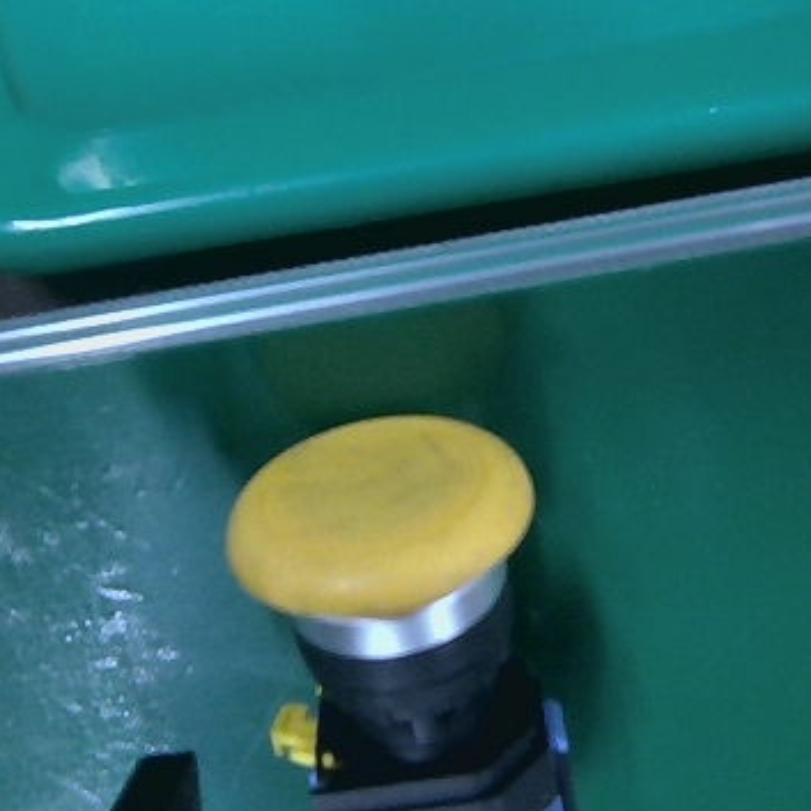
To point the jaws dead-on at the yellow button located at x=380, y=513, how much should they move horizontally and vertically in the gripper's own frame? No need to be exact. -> left by 2 cm, then up by 4 cm
